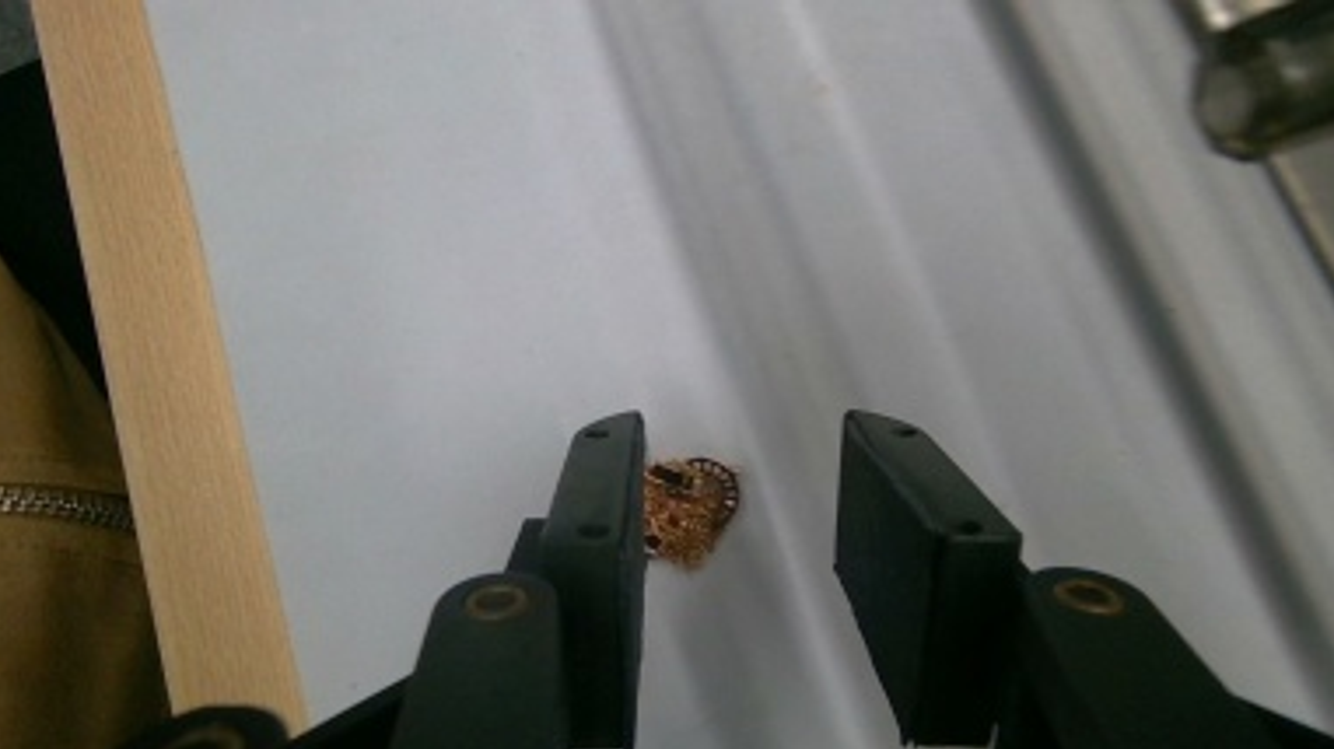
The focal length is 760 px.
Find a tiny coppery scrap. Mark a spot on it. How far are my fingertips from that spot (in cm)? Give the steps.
Where the fingertips would meet: pixel (738, 464), depth ≈ 11.2 cm
Tiny coppery scrap: pixel (691, 488), depth ≈ 12.9 cm
Forward = object depth - fingertip depth = 12.9 - 11.2 = 1.7 cm
Right of the fingertips ≈ -0.7 cm
Down from the fingertips ≈ 0.5 cm
Distance = √(forward² + right² + down²) = √(1.7² + (-0.7)² + 0.5²) = 1.9 cm
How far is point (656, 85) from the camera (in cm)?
14.3
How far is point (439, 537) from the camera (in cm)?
12.9
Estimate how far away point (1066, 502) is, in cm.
12.9
